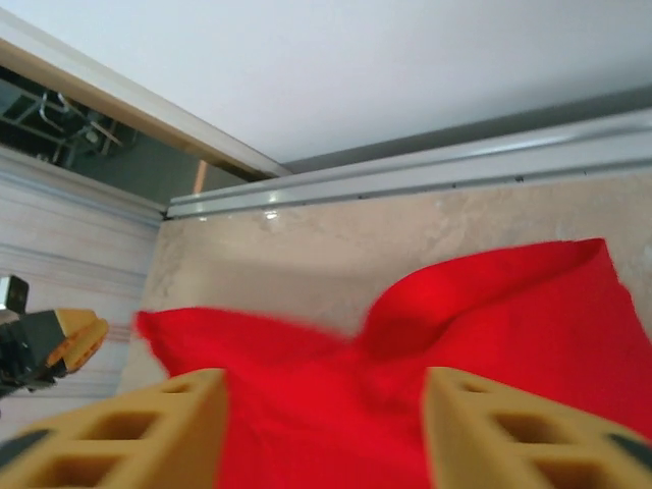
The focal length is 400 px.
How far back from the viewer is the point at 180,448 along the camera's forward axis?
0.066m

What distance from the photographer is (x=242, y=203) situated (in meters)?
0.624

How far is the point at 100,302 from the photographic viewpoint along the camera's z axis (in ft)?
2.485

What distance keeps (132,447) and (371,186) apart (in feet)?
1.341

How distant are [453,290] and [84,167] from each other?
4744mm

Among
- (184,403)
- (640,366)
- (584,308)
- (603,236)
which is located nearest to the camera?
(184,403)

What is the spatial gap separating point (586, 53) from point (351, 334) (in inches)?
12.44

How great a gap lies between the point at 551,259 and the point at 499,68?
0.570ft

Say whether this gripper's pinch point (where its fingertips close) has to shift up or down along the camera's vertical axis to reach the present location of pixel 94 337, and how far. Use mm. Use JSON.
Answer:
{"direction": "down", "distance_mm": 82}

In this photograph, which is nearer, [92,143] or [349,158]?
[349,158]

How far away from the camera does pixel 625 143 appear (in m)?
0.299

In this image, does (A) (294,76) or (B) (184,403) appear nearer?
(B) (184,403)

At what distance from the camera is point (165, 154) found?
9.382 ft

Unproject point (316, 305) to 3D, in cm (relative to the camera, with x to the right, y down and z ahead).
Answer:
(-0.8, 7.1, 45.5)

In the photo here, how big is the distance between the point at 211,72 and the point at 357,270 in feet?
0.892

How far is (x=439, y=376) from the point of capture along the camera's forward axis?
85mm

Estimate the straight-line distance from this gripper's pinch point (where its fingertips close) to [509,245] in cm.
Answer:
28.3

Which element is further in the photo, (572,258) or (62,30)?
(62,30)

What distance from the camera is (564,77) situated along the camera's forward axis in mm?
341

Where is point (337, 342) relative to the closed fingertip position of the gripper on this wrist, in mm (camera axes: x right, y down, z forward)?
(13, 65, 301)

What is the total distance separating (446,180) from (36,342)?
0.457 metres

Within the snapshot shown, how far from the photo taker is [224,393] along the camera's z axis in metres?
0.092

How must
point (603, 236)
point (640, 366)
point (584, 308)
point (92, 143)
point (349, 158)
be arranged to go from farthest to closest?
point (92, 143) → point (349, 158) → point (603, 236) → point (584, 308) → point (640, 366)

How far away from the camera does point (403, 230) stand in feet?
1.325

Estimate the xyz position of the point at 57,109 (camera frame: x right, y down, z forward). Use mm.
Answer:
(-2470, -1230, 3691)

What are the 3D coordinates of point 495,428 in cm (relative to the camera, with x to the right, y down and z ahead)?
(2.9, 3.1, 6.7)

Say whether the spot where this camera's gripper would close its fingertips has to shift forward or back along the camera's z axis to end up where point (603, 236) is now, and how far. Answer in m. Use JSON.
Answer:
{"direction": "forward", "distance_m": 0.193}
